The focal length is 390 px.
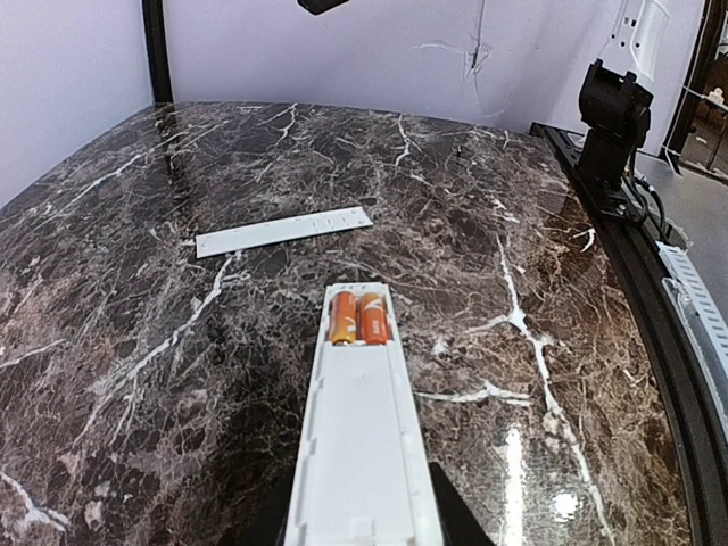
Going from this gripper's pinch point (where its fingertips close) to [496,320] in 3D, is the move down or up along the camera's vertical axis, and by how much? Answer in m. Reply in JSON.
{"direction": "up", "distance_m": 0.022}

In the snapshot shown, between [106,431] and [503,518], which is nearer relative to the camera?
[503,518]

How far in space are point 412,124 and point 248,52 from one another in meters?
0.348

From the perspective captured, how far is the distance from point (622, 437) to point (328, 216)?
28.5 cm

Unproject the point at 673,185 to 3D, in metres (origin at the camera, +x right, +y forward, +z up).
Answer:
(0.524, 0.481, 0.146)

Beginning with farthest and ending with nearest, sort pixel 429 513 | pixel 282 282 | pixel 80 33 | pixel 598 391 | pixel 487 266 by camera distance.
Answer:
pixel 80 33 → pixel 487 266 → pixel 282 282 → pixel 598 391 → pixel 429 513

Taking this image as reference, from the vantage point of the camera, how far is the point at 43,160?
0.437 meters

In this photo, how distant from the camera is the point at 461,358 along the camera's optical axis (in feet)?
0.769

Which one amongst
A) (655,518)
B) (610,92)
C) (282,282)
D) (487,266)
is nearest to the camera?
(655,518)

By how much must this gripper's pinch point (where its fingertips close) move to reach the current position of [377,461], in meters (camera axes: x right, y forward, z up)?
(0.002, -0.016, 0.015)

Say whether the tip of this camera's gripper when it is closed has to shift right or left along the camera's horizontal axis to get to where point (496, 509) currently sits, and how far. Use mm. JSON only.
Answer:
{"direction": "right", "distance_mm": 68}

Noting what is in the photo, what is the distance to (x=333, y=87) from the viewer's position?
0.643 meters

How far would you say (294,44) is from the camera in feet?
1.974

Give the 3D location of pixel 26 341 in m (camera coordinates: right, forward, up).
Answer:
(-0.244, 0.216, -0.050)

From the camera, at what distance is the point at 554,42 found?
0.513 m

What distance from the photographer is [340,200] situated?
0.367m

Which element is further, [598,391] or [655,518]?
[598,391]

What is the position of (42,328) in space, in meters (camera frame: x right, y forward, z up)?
(-0.236, 0.227, -0.040)

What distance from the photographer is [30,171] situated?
414 mm

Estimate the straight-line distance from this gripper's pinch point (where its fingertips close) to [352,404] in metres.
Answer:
0.021

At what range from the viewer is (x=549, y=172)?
0.455m

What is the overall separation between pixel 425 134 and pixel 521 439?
1.401ft

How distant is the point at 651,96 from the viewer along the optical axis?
326mm

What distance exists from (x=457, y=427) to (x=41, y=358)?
0.909 feet

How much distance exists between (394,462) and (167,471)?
15.3 centimetres

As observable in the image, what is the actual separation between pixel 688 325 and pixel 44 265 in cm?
57.7
